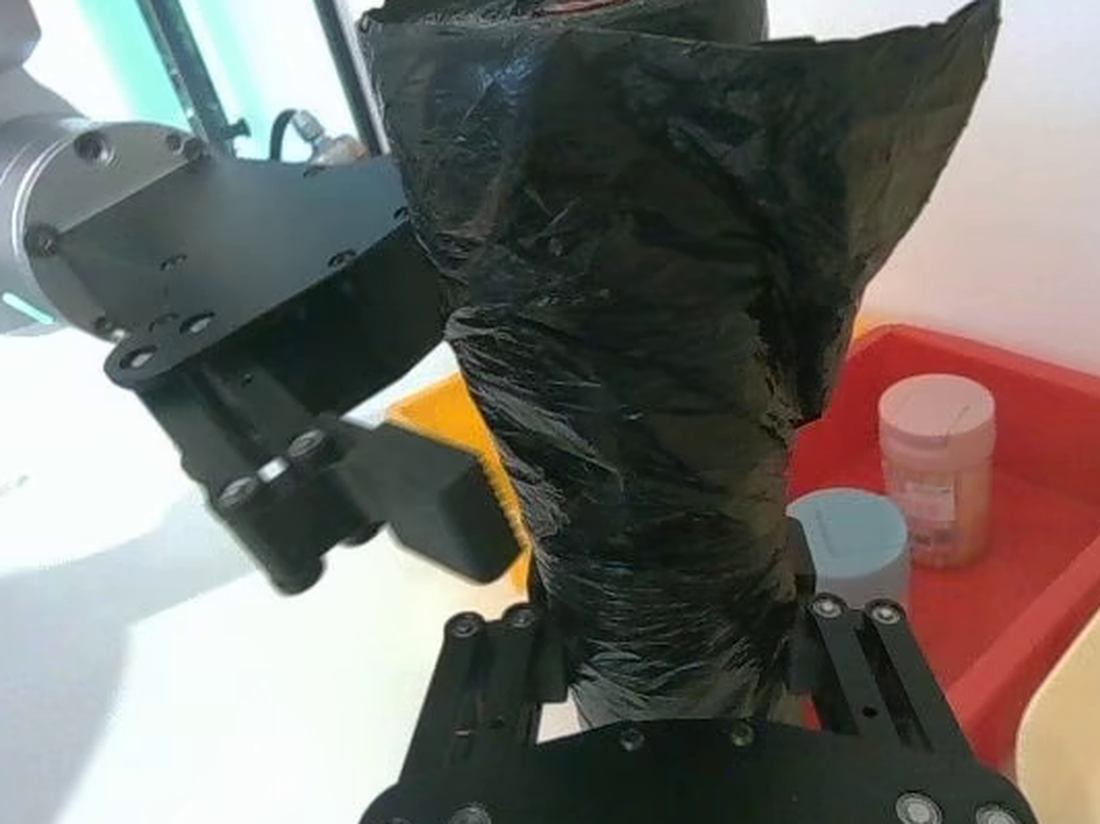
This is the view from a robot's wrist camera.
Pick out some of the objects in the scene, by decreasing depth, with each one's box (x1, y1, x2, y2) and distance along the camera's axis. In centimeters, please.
yellow plastic bin: [388, 374, 528, 591], 50.1 cm
jar with pink lid: [879, 374, 997, 568], 34.9 cm

